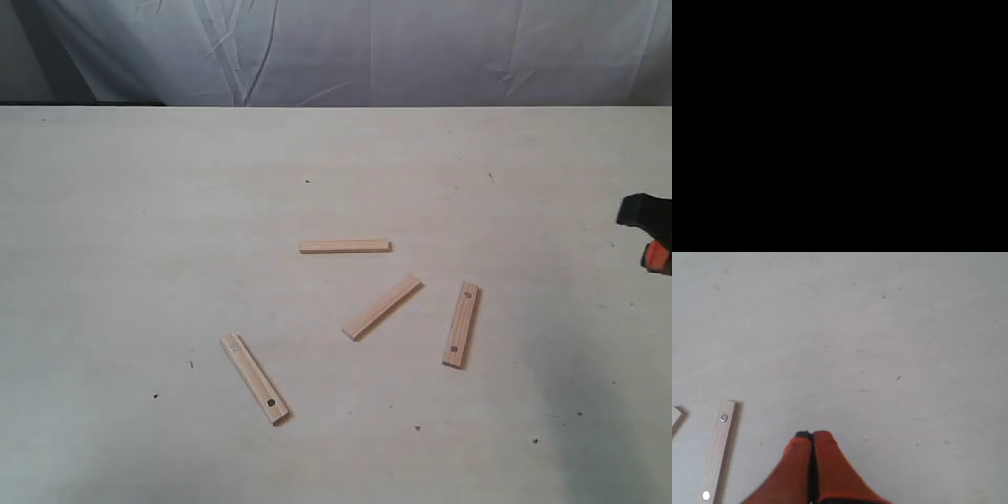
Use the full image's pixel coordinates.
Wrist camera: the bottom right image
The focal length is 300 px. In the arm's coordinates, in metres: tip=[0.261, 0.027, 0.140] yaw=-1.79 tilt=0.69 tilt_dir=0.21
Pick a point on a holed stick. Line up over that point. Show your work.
Holed stick: pixel (720, 453)
Spot straight below the gripper: (867, 454)
Gap right in the picture ≈ -0.151 m
Gap up in the picture ≈ -0.001 m
Picture right, in the arm's axes = (cos(yaw), sin(yaw)) = (cos(-1.79), sin(-1.79)) = (-0.217, -0.976)
Picture up, in the arm's axes = (-sin(yaw), cos(yaw)) = (0.976, -0.217)
Move = gap right × picture right + gap up × picture up = -0.151 × (-0.217, -0.976) + (-0.001) × (0.976, -0.217) = (0.032, 0.148) m
Goal = tip + move = (0.261, 0.027) + (0.032, 0.148) = (0.293, 0.175) m
Distance to move = √(0.032² + 0.148²) = 0.151 m
Lined up already (within 0.02 m)? 0.151 ≥ 0.02, so no
